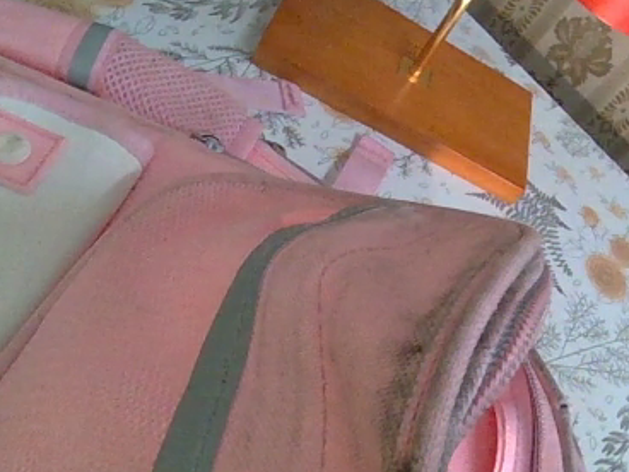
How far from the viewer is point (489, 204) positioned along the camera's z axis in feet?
1.56

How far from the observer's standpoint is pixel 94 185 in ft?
0.81

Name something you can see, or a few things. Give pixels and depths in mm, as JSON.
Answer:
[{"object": "student bag", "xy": [69, 430], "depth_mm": 192}]

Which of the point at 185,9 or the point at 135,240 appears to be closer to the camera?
the point at 135,240

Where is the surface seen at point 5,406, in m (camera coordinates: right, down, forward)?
(-0.085, 0.047, 0.193)

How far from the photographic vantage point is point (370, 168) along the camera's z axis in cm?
44.5

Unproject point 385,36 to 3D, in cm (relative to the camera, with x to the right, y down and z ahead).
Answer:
(5.4, -14.8, 50.3)

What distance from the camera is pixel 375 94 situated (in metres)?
0.46

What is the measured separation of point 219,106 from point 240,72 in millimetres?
122

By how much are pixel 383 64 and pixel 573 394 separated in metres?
0.27

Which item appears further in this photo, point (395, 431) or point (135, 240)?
point (135, 240)

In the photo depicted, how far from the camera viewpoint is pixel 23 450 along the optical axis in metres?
0.19

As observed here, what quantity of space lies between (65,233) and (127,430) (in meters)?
0.08

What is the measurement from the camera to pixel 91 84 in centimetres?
31.8

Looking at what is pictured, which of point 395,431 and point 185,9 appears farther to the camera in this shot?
point 185,9

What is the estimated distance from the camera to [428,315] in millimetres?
100

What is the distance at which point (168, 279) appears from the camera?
0.744ft

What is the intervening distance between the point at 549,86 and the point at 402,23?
0.22 m
